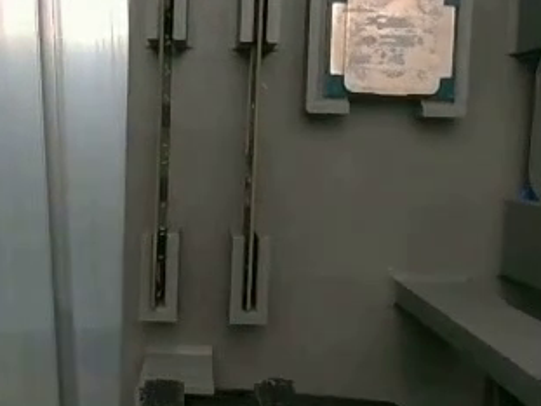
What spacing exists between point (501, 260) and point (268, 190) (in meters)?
0.104

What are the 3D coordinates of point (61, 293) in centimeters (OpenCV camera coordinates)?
(-9.1, 4.0, 29.3)

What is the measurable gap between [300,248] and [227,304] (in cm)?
3.9

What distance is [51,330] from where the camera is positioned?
0.964 ft

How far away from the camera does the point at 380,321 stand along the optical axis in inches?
11.87

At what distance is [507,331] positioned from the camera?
0.747ft

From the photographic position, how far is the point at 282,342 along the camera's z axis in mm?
296

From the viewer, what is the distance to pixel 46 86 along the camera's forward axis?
0.931ft

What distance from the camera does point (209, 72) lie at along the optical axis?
283 mm

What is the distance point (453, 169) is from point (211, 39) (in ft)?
0.378

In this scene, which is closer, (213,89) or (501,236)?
(213,89)

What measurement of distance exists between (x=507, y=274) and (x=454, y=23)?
10.7cm

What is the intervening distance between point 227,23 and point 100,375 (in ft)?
0.531

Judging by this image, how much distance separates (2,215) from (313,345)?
14.6cm

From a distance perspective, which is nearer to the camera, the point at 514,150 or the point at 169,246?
the point at 169,246

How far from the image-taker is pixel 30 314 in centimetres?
29.2

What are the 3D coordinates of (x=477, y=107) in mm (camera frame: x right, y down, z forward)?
(86, -40, 298)

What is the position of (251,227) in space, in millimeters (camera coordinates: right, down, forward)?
(-8, 9, 269)

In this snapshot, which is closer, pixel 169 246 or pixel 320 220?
pixel 169 246

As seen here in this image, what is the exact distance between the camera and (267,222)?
11.48 inches

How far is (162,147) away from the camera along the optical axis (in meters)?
0.279
